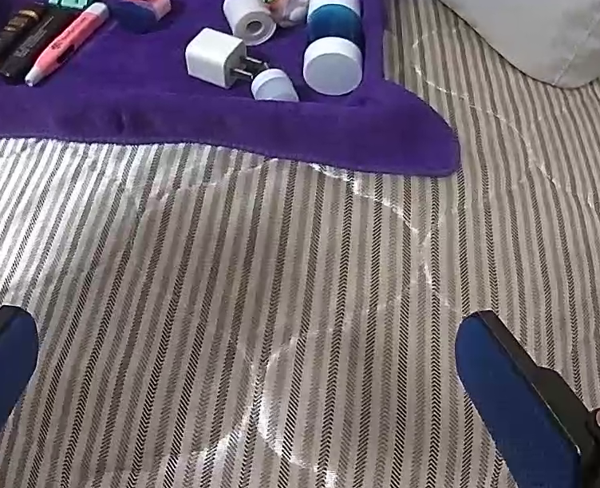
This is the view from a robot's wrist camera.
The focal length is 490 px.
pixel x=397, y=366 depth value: 0.223 m.
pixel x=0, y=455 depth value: 0.190 m.
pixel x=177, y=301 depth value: 0.234 m.
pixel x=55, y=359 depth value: 0.216 m.
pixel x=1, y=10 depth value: 0.326 m.
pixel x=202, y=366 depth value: 0.220 m.
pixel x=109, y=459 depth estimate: 0.196 m.
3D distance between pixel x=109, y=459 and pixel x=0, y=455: 0.058 m.
